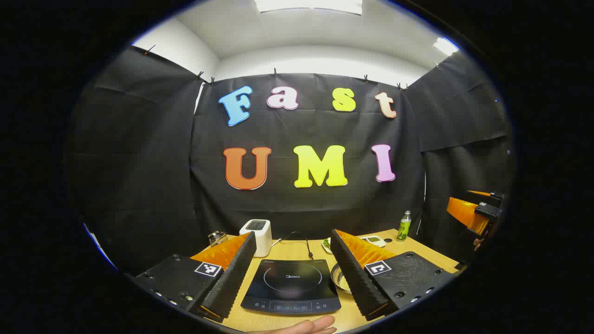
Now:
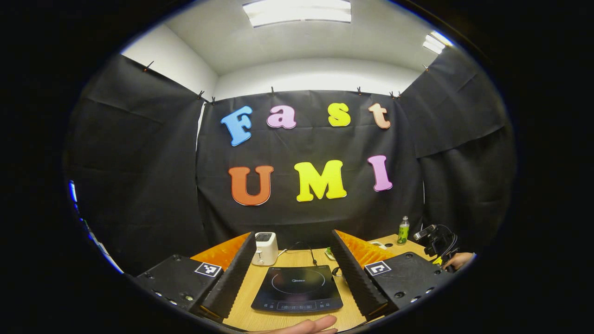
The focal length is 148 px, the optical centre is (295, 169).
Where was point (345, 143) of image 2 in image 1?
[349, 128]
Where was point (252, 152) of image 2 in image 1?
[249, 132]
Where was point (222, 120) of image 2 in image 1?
[220, 100]
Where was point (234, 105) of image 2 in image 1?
[233, 85]
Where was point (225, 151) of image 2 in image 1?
[221, 132]
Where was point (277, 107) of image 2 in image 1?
[279, 88]
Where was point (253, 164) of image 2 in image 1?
[250, 146]
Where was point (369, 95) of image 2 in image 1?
[375, 84]
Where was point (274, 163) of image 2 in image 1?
[272, 145]
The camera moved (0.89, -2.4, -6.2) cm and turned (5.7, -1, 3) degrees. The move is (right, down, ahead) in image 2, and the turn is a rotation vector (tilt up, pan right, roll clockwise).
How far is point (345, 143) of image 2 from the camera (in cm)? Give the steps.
Match in image 1: (349, 128)
Lens distortion: too large to triangulate
Depth ≈ 102.0 cm
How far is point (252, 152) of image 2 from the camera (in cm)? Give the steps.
Match in image 1: (249, 132)
Lens distortion: too large to triangulate
Depth ≈ 100.9 cm
